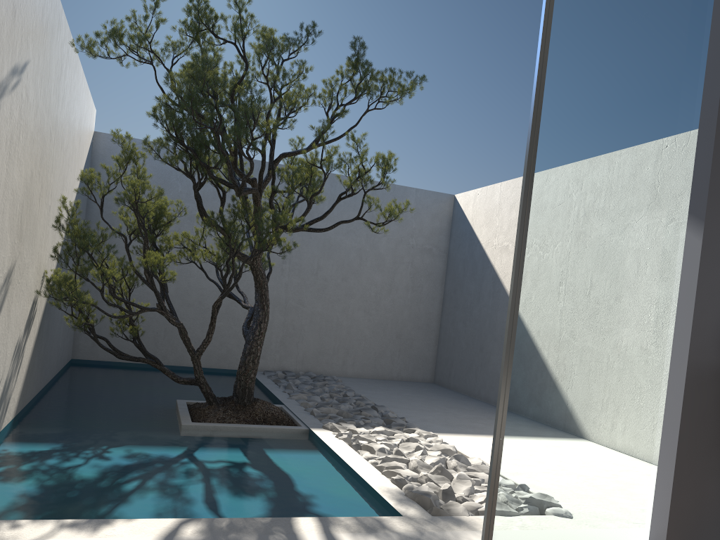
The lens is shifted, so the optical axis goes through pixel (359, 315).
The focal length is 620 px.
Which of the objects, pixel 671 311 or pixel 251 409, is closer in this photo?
pixel 671 311

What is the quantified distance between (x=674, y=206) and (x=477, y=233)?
5.39m

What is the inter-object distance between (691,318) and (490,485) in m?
1.22

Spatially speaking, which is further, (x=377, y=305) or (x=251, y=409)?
(x=377, y=305)

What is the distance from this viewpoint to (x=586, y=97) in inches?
108

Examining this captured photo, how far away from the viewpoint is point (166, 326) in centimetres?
785

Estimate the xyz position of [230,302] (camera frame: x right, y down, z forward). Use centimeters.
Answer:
(-168, -16, 809)

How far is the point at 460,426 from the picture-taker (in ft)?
19.3

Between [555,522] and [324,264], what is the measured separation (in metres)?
6.03

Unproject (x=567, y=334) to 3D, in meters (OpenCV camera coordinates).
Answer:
(0.93, 0.09, 2.79)

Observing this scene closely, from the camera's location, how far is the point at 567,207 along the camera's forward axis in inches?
108

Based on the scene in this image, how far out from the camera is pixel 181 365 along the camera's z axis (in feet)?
26.0

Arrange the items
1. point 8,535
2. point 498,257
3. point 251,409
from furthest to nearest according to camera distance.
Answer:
point 498,257, point 251,409, point 8,535

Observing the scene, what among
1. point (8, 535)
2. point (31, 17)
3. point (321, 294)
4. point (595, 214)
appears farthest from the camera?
point (321, 294)

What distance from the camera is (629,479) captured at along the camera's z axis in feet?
9.66

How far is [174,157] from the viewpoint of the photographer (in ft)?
13.7

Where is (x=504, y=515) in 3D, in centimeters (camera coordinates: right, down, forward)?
(63, 88, 273)

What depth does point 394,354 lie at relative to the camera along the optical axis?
886 centimetres

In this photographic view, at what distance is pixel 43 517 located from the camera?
2795 millimetres

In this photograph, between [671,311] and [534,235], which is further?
[671,311]

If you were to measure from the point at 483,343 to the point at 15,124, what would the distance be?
5.76 meters

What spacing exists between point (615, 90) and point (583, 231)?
2.14 feet

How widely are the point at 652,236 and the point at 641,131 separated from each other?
0.48 meters
